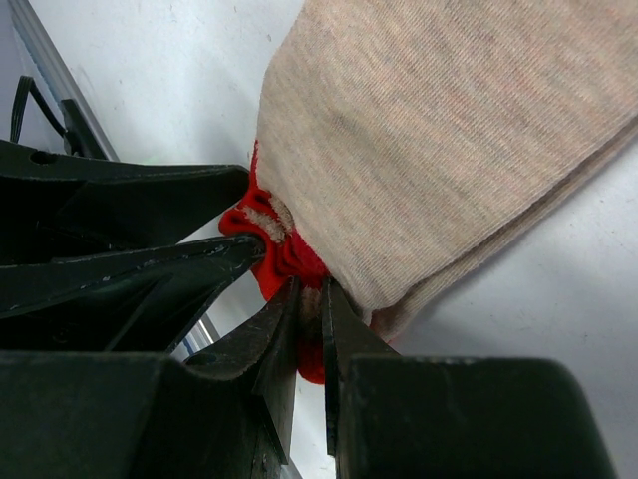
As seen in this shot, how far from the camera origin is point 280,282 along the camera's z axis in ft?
0.481

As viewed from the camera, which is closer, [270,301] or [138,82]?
[270,301]

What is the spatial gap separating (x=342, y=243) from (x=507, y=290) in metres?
0.045

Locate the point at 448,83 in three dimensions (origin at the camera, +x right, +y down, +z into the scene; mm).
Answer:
(26, -33, 82)

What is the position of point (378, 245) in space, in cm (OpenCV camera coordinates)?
(1.4, 0.2, 10.5)

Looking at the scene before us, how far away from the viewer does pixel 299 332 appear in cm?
10.8

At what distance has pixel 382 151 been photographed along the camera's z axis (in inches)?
3.85

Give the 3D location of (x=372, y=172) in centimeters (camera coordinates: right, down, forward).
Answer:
(1.2, -1.7, 10.2)

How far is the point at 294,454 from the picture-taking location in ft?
0.787

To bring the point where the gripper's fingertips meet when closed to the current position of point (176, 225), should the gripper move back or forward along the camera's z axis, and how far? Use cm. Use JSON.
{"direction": "forward", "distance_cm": 2.6}

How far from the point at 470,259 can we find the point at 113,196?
0.440 ft

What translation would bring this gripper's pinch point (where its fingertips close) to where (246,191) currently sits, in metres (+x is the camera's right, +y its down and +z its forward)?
(-0.029, -0.038, 0.019)

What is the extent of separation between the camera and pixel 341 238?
4.46 inches

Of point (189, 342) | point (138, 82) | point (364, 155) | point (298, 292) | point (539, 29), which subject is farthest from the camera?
point (189, 342)

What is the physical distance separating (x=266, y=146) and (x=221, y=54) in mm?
52

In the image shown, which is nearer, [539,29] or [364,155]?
[539,29]

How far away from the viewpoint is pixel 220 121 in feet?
0.575

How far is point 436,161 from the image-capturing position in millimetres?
88

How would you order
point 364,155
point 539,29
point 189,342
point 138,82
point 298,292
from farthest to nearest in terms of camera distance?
point 189,342 → point 138,82 → point 298,292 → point 364,155 → point 539,29

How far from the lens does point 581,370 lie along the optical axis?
0.288 ft

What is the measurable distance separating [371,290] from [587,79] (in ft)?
0.229

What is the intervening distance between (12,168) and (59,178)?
1.6 cm

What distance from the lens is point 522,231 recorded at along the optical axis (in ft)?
0.277

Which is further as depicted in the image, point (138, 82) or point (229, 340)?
point (138, 82)

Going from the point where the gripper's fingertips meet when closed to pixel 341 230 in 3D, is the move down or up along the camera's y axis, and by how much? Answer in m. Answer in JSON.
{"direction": "up", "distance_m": 0.021}

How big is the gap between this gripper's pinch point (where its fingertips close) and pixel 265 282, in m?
0.018

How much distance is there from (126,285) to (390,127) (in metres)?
0.104
